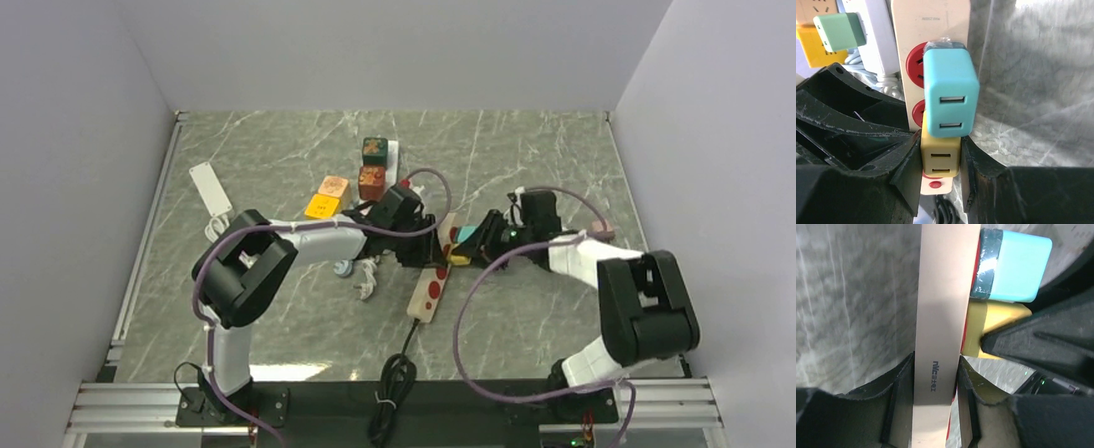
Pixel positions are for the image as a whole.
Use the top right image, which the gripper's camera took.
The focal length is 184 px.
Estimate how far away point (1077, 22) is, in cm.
9.0
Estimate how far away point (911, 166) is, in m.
0.10
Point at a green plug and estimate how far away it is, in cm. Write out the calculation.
Pixel: (840, 30)
Opposite edges: (819, 35), (861, 27)
Apparent size = sqrt((861 - 819)^2 + (35 - 27)^2) = 43 px
Actual size ≈ 5.0 cm
Distance from the camera = focal length * actual size / apparent size = 184 * 5.0 / 43 = 21.4 cm
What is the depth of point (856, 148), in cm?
16.1
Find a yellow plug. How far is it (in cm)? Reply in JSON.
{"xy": [940, 156], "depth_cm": 12.0}
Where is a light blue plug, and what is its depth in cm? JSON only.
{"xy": [949, 93], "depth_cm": 8.6}
